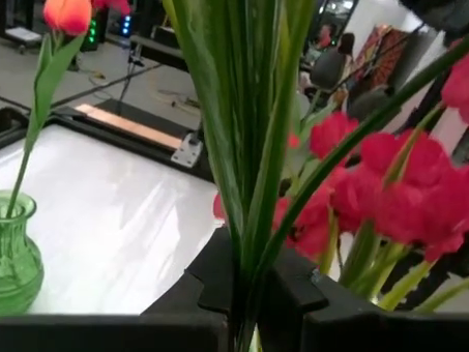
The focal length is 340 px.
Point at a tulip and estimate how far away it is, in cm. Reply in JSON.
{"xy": [60, 17], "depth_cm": 26.3}
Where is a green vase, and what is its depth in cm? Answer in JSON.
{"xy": [2, 269], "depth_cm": 31.1}
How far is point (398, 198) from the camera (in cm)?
11.9
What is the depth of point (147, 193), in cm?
64.6
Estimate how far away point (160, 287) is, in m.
0.456
